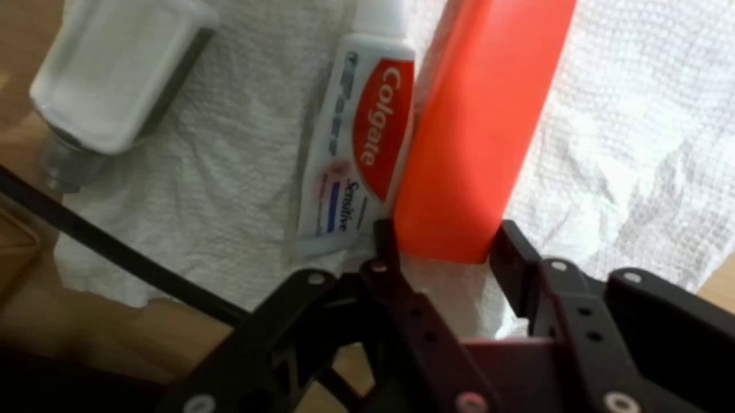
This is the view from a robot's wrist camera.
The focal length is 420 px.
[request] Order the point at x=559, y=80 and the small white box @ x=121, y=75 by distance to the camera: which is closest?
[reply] The small white box @ x=121, y=75.
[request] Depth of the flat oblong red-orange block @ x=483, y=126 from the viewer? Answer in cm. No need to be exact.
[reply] Approximately 14 cm.
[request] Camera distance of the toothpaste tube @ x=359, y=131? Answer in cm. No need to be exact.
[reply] Approximately 15 cm.
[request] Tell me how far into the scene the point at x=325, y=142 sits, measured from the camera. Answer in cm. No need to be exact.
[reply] Approximately 15 cm.
